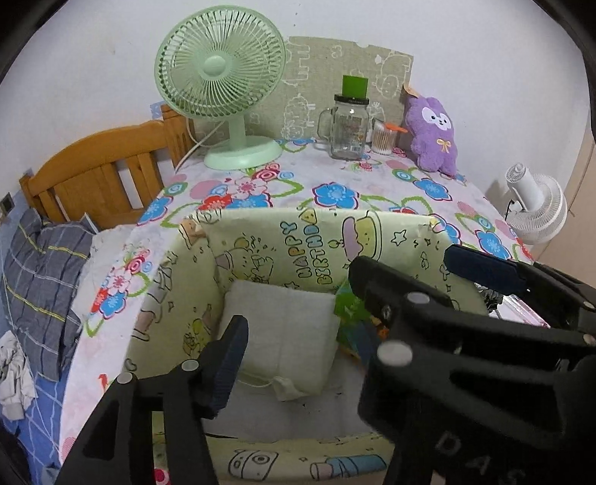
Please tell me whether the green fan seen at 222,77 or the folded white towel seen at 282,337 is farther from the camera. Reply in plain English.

I'd go with the green fan.

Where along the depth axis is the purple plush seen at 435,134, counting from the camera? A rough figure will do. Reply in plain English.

Roughly 44 cm.

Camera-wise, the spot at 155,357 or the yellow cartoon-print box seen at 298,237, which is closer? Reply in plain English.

The spot at 155,357, it seems.

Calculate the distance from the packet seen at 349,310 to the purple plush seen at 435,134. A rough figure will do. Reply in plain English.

~50 cm

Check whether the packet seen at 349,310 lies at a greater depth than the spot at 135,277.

no

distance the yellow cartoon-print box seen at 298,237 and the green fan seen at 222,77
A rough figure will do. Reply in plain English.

Somewhere around 30 cm.

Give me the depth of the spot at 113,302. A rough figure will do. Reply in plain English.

Around 21 cm.

